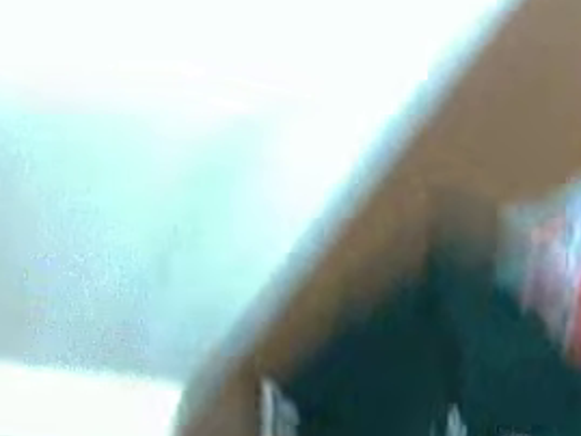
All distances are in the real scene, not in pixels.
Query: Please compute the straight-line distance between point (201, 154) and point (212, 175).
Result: Approximately 2.3 centimeters.
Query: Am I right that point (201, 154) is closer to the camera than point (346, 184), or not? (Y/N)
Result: Y.
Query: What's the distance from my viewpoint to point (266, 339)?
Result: Approximately 67.1 centimeters.
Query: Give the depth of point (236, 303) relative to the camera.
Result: Approximately 63.4 centimeters.
